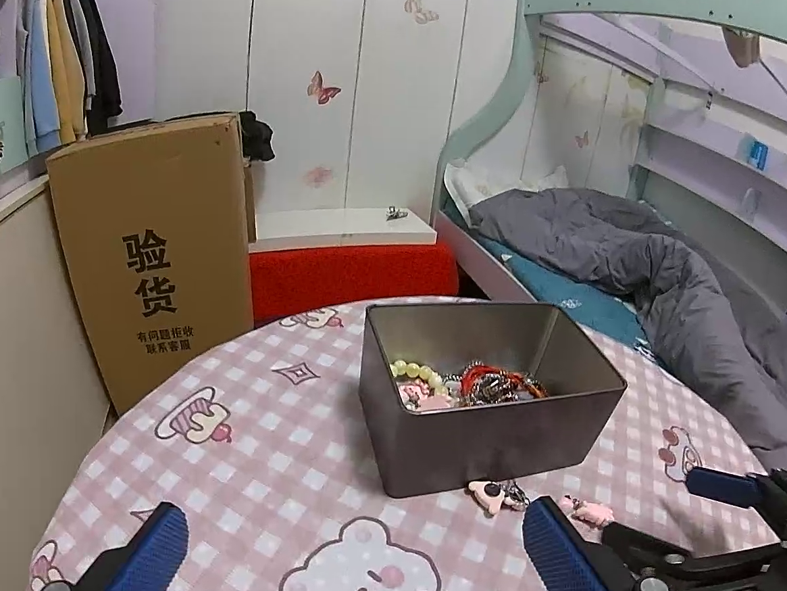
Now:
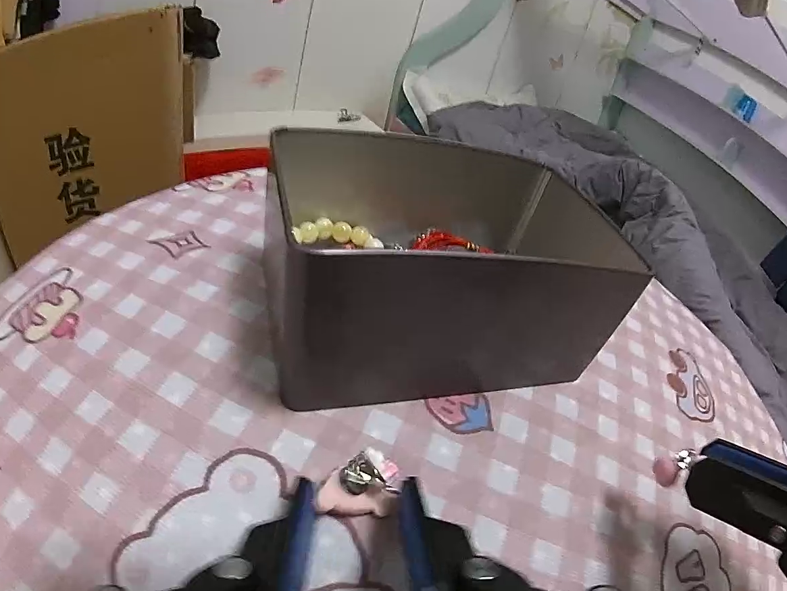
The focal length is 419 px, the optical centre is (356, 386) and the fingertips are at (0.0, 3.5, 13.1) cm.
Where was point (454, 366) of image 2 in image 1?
[495, 465]
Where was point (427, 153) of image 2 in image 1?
[471, 311]
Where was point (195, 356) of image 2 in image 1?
[324, 458]
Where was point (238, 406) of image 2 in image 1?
[356, 490]
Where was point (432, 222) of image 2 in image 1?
[475, 355]
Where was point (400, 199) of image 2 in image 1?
[452, 340]
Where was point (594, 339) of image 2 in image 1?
[590, 438]
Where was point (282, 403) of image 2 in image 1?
[385, 491]
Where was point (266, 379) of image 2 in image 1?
[372, 472]
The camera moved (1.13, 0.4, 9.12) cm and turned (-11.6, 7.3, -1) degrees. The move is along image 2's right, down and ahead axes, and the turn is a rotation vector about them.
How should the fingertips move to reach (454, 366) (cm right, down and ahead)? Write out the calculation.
Same point in image 1: (495, 465)
Lens distortion: too large to triangulate
Depth by eye ≈ 14.4 cm
Right of the camera = (x − centre x) × depth / focal length = (454 − 356) × 14.4 / 419 = 3.4 cm
Down from the camera = (y − centre y) × depth / focal length = (366 − 386) × 14.4 / 419 = -0.7 cm
From the fingertips = (right, down, depth) − fingertips = (3.4, -0.7, 14.4) − (0.0, 3.5, 13.1) = (3.4, -4.2, 1.3) cm
Between the fingers? no
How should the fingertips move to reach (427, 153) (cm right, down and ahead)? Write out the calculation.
Same point in image 1: (471, 311)
Lens distortion: too large to triangulate
Depth by eye ≈ 16.7 cm
Right of the camera ≈ 3.2 cm
Down from the camera ≈ -10.6 cm
From the fingertips = (right, down, depth) − fingertips = (3.2, -10.6, 16.7) − (0.0, 3.5, 13.1) = (3.2, -14.1, 3.6) cm
Between the fingers? no
